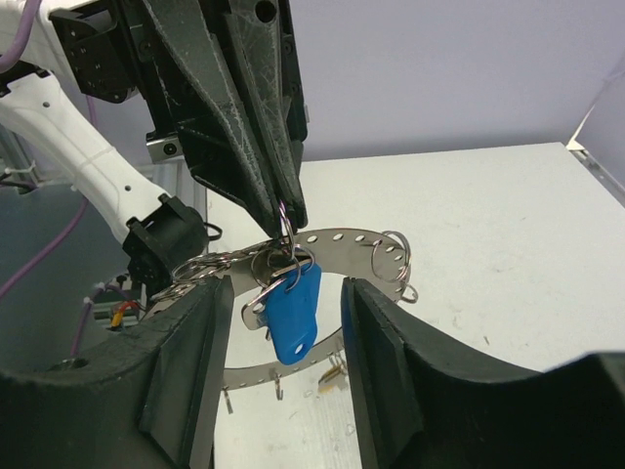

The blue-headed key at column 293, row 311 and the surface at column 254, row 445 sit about fourteen inches from each other.
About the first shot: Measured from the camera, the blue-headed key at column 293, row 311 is six inches away.
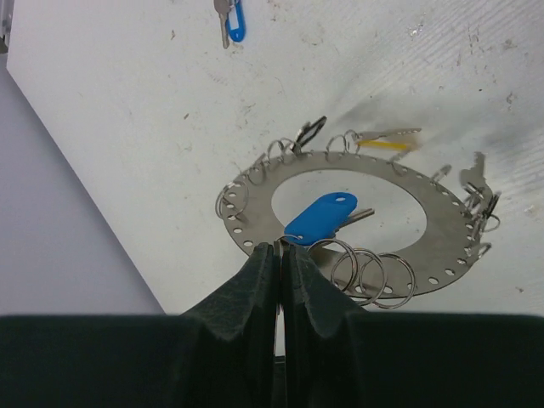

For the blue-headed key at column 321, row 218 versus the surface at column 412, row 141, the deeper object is the surface at column 412, row 141.
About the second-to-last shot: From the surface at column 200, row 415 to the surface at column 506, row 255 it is twenty-five inches.
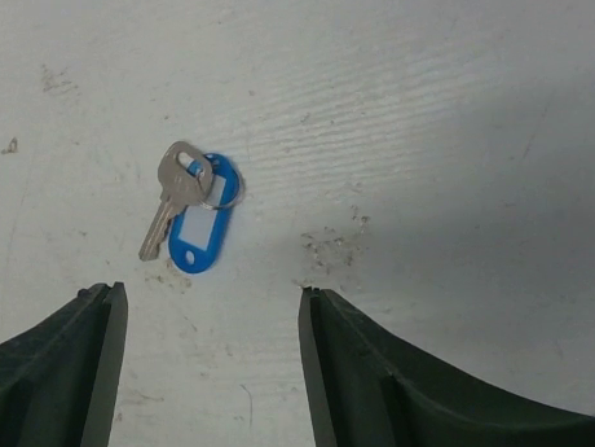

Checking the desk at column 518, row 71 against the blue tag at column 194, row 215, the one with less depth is the desk.
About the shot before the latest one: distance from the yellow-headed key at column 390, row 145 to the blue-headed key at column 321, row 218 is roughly six inches
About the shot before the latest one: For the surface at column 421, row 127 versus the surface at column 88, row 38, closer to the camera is the surface at column 421, row 127.
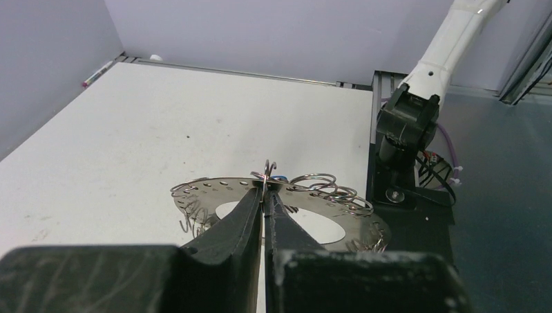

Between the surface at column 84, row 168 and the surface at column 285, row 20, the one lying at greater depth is the surface at column 285, row 20.
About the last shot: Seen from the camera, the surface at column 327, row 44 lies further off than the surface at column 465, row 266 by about twelve inches.
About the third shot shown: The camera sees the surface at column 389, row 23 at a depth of eight inches.
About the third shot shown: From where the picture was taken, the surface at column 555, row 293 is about eight inches away.
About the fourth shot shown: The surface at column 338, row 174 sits twenty-one inches from the camera.
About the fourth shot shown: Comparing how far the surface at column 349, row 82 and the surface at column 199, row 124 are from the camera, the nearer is the surface at column 199, row 124.
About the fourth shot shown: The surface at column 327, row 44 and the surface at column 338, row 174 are fourteen inches apart.
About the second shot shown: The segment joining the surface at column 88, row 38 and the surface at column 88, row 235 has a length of fifteen inches.
